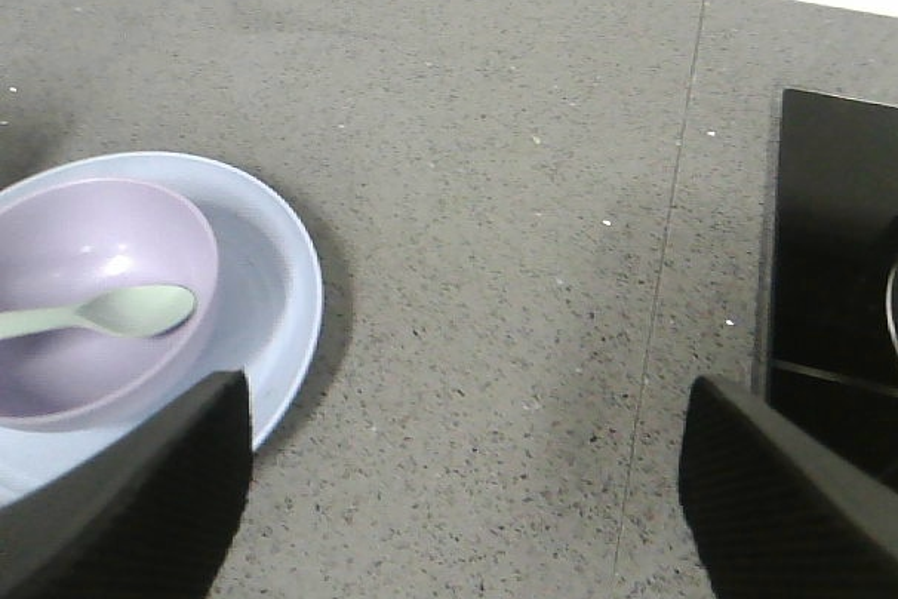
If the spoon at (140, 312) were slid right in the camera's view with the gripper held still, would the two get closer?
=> Yes
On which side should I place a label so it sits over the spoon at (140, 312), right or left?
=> Left
